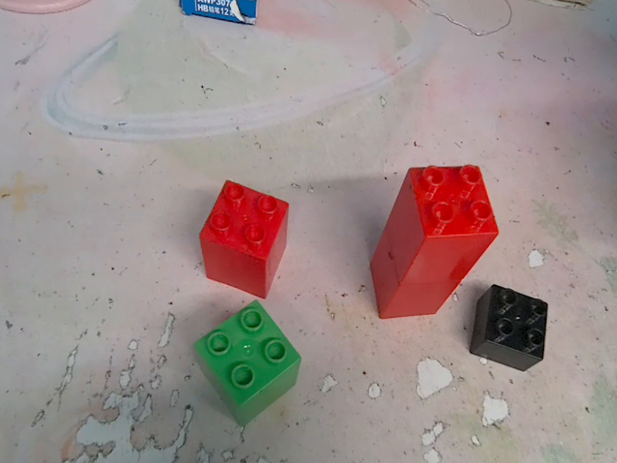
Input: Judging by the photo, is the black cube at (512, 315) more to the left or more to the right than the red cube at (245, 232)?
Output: Right
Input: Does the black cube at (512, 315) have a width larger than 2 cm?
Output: Yes
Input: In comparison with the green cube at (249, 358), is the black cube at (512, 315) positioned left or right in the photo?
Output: Right
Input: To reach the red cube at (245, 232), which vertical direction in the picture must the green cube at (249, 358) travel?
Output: Up
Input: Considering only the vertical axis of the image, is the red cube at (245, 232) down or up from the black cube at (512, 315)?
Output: Up
